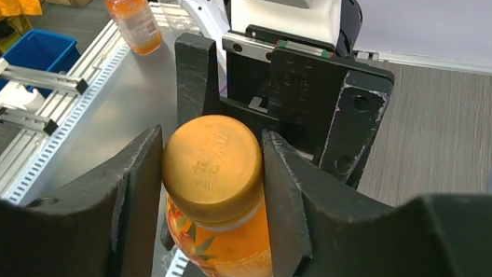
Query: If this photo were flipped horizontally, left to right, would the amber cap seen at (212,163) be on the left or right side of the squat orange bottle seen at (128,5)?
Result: left
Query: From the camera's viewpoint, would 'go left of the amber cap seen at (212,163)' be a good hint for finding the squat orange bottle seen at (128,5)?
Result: yes
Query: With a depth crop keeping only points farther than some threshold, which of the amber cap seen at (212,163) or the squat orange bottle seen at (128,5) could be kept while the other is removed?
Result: the squat orange bottle
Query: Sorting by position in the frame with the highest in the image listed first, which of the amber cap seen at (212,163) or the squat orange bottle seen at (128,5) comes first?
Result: the squat orange bottle
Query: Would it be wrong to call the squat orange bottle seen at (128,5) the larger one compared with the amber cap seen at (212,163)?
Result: no
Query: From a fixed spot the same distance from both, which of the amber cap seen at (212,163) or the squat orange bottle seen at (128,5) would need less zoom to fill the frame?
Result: the squat orange bottle
